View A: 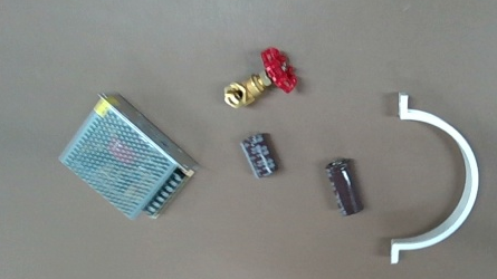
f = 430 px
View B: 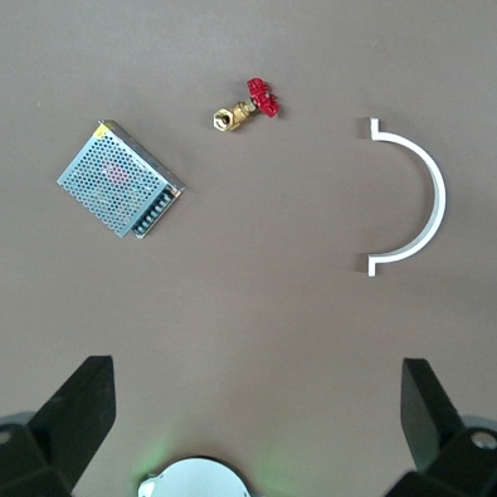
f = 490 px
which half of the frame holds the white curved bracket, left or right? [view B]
right
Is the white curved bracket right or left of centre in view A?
right
